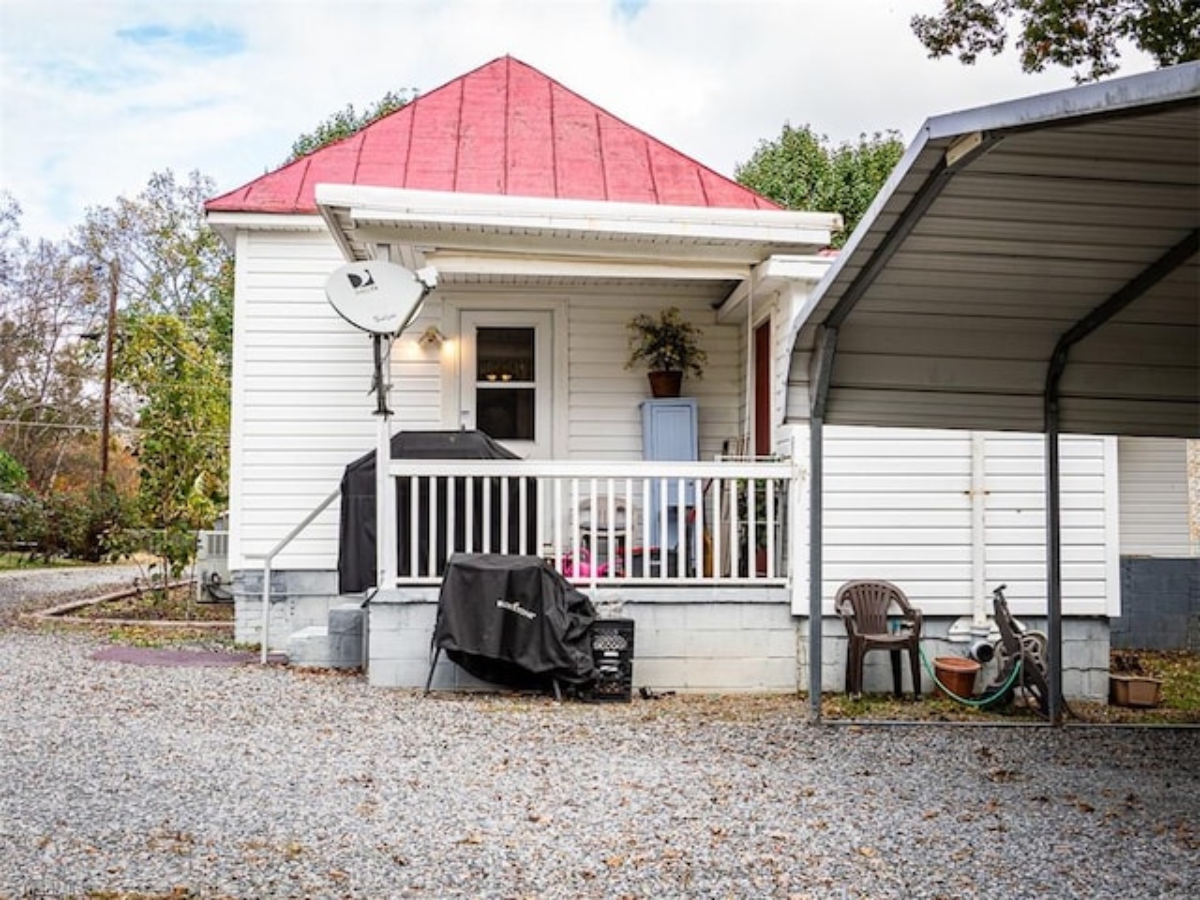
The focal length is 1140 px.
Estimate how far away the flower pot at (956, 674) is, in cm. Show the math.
Edge pixels: (933, 666), (980, 666)
Physical span ≈ 33.4 cm
Apparent span = 980 - 933 = 47 px
Depth = focal length · physical span / apparent span = 1140 · 33.4 / 47 = 810.1 cm
